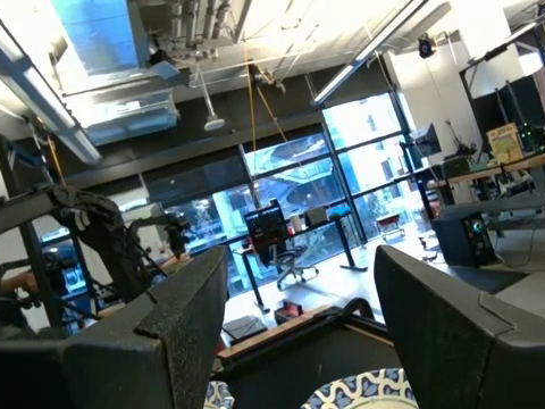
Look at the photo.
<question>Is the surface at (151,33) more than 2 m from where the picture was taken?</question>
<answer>Yes.</answer>
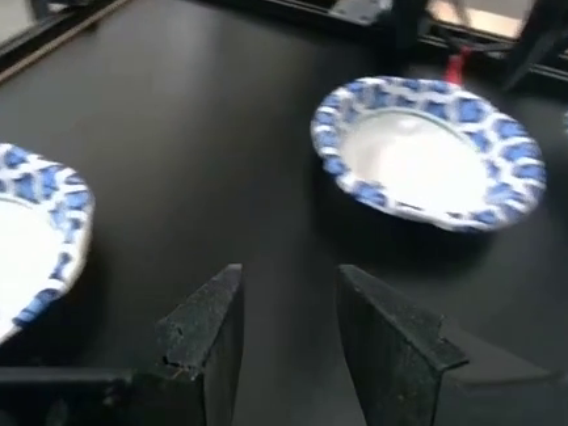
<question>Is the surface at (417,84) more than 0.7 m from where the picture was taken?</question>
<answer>No.</answer>
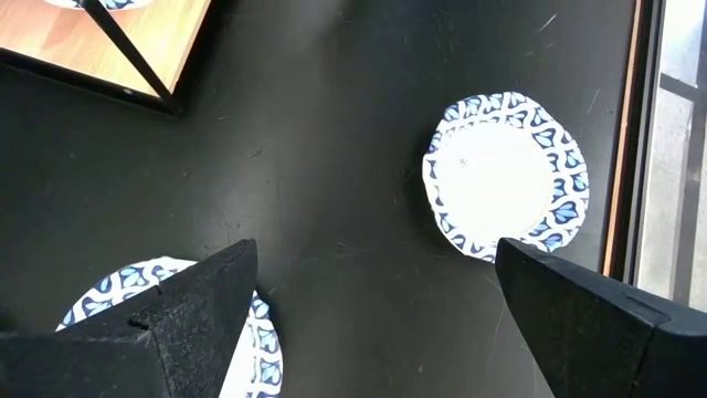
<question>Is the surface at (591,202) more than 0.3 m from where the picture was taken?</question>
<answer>Yes.</answer>
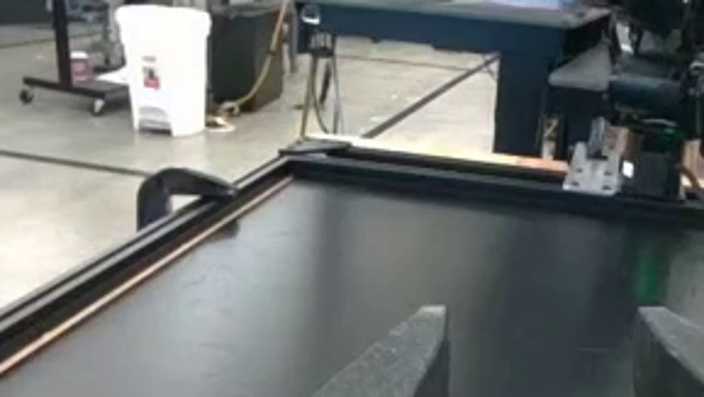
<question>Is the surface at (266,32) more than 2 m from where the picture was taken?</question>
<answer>Yes.</answer>
